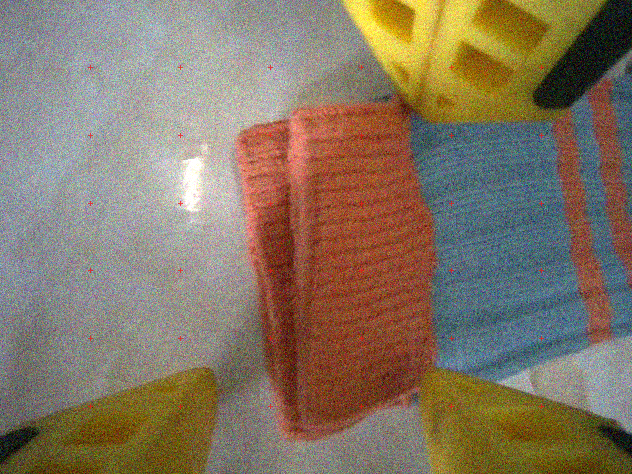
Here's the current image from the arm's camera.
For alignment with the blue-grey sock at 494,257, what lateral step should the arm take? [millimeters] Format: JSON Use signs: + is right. {"right_mm": 52}
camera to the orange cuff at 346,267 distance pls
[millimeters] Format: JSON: {"value_mm": 93}
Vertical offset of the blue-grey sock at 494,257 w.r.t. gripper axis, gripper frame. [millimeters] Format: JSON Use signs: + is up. {"up_mm": 18}
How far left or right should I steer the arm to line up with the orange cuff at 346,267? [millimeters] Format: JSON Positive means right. {"right_mm": 7}
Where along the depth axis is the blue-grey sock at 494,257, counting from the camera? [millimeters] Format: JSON {"value_mm": 114}
